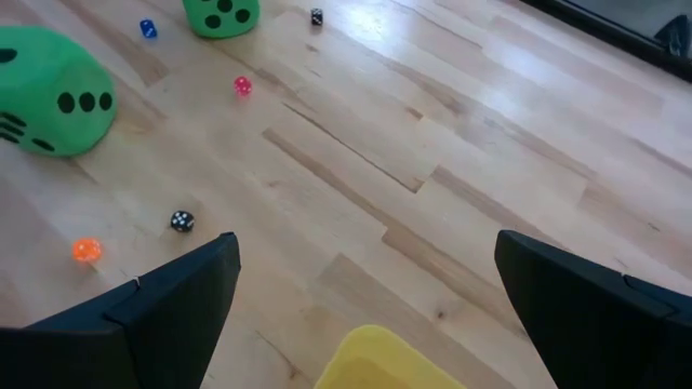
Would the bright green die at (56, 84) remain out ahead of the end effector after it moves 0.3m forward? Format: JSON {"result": false}
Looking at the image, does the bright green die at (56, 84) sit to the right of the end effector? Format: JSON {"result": false}
